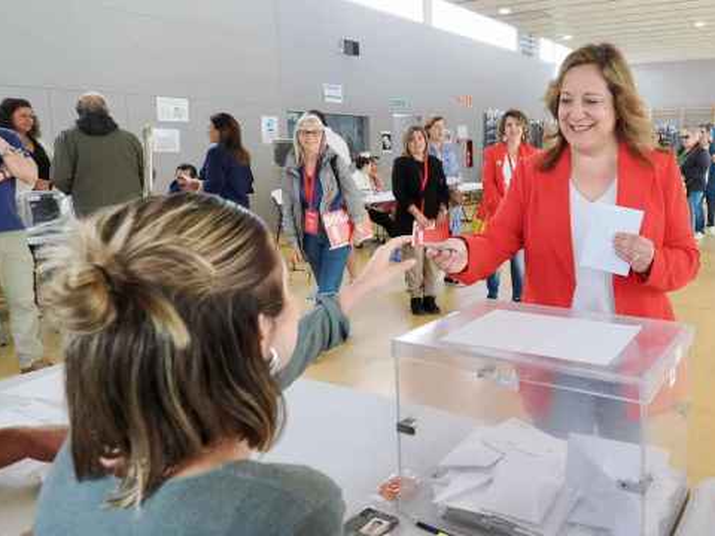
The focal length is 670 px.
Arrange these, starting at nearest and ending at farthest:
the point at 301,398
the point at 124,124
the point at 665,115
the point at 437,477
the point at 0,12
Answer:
the point at 437,477
the point at 301,398
the point at 0,12
the point at 124,124
the point at 665,115

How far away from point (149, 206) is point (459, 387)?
748 mm

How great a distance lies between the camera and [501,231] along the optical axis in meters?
1.86

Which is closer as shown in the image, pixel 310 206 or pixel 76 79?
pixel 310 206

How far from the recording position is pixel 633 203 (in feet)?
5.45

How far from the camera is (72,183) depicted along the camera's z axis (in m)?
4.32

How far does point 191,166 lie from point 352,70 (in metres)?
3.82

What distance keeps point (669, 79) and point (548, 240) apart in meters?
19.8

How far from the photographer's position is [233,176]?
5589 mm

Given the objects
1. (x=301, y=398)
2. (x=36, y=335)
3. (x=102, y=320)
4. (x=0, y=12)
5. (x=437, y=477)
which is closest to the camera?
(x=102, y=320)

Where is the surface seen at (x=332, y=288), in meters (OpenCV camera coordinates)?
(-0.16, 0.13, 4.25)

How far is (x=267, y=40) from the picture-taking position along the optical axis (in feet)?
30.2

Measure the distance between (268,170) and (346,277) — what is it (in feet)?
11.4

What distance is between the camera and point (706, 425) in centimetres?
300

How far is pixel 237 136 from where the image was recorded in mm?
5614

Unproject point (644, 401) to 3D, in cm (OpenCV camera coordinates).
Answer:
(39, 18, 92)

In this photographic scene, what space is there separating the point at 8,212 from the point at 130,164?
1.04m

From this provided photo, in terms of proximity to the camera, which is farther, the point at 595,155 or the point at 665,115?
the point at 665,115

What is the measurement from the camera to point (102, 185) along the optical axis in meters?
4.29

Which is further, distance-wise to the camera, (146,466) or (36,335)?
(36,335)

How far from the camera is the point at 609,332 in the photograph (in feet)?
3.69

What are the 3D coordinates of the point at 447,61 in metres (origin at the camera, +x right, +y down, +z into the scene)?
(1.71, -3.94, 12.79)

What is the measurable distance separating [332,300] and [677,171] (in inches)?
39.9
